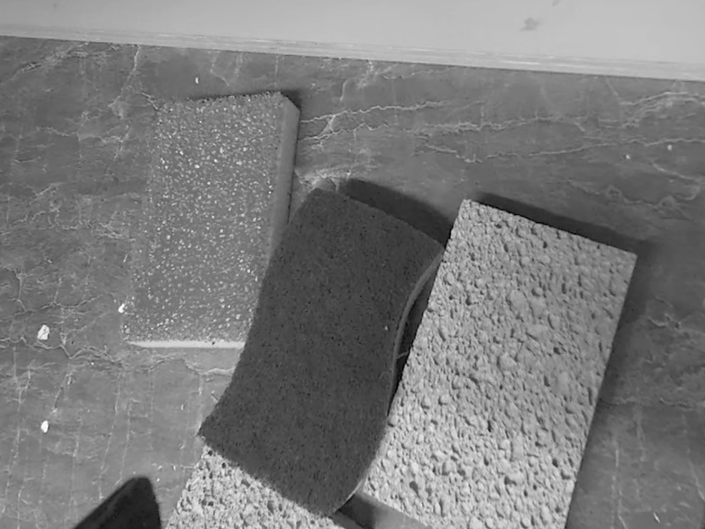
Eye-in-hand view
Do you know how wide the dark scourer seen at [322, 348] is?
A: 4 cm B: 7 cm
B: 7 cm
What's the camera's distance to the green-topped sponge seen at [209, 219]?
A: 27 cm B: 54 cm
A: 27 cm
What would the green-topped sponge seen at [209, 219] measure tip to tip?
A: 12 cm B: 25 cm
A: 12 cm
